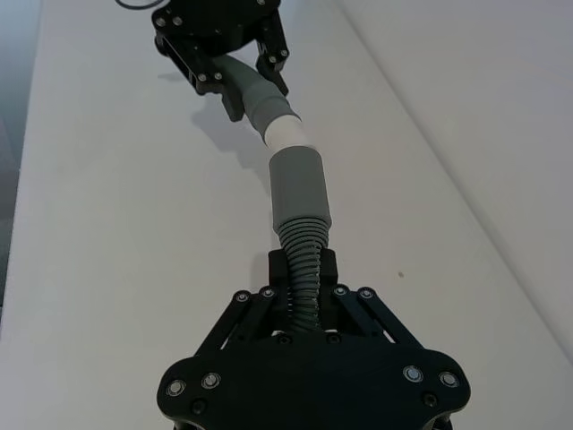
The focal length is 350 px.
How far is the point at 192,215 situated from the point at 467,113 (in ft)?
1.163

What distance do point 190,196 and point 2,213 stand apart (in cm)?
90.0

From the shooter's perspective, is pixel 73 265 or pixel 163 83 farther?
pixel 163 83

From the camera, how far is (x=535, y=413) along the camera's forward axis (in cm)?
28.5

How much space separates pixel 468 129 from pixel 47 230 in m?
0.461

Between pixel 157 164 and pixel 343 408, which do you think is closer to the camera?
pixel 343 408

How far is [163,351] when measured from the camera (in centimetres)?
24.5

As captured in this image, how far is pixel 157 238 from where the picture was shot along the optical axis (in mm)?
291

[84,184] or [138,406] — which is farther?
[84,184]

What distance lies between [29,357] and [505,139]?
481mm

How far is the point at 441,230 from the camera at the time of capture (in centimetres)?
37.1

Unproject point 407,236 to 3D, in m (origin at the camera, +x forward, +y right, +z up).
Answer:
(0.355, 0.121, -0.022)

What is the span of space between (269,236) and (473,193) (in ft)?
0.867

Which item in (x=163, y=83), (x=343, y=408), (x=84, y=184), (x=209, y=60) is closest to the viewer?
(x=343, y=408)

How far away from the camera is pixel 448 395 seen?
0.327 feet

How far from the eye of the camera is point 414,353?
0.368ft

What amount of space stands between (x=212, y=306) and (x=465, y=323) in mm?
224

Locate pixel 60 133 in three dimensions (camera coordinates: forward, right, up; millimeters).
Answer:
(325, -212, 76)

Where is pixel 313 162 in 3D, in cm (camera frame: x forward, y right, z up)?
(18.7, 1.4, 2.8)

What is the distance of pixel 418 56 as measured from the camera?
491 millimetres

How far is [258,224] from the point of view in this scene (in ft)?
1.050

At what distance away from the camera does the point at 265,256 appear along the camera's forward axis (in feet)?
0.997

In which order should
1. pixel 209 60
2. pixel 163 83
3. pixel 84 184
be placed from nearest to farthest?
pixel 209 60 < pixel 84 184 < pixel 163 83
